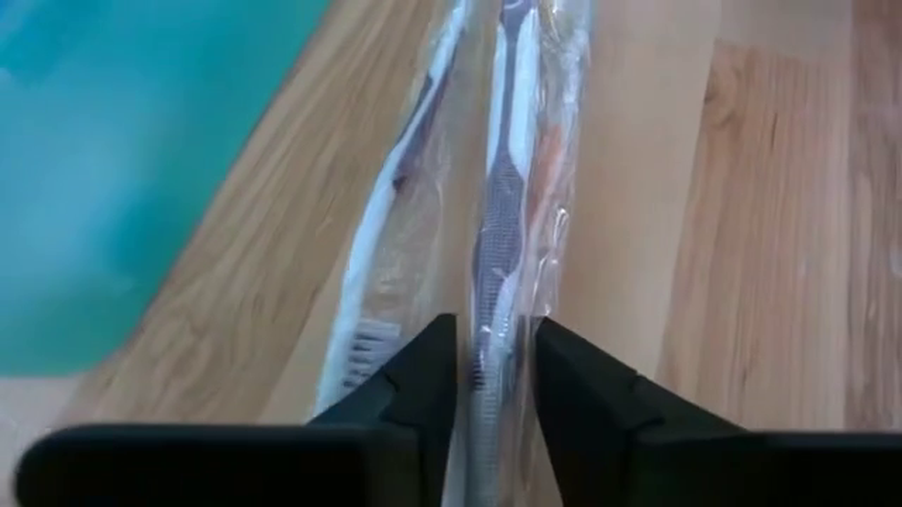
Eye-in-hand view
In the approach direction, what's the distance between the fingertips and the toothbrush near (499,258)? 1.1 cm
